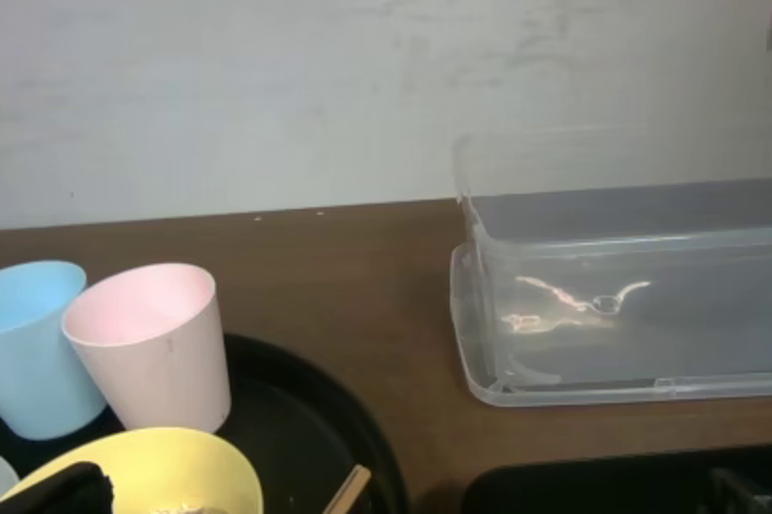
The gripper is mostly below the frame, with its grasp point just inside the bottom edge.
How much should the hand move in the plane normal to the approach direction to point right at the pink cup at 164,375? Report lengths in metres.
The sideways and vertical offset from the gripper's axis to the pink cup at 164,375 is 0.117 metres to the left and 0.100 metres down.
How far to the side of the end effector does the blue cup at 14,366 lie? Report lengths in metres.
Approximately 0.202 metres to the left.
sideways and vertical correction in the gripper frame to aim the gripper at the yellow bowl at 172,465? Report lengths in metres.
You'd move 0.107 metres to the left and 0.129 metres down.
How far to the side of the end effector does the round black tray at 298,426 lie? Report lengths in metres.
Approximately 0.057 metres to the left.
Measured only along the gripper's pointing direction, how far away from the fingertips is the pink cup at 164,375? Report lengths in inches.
The pink cup at 164,375 is 7.1 inches ahead.
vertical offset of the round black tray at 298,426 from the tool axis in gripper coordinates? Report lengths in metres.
The gripper should go 0.146 metres down.
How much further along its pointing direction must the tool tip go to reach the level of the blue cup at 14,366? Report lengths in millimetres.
Roughly 194 millimetres ahead of the tips.
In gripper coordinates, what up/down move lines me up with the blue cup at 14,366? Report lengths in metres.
The up/down offset of the blue cup at 14,366 from the tool axis, in gripper coordinates, is 0.104 metres down.
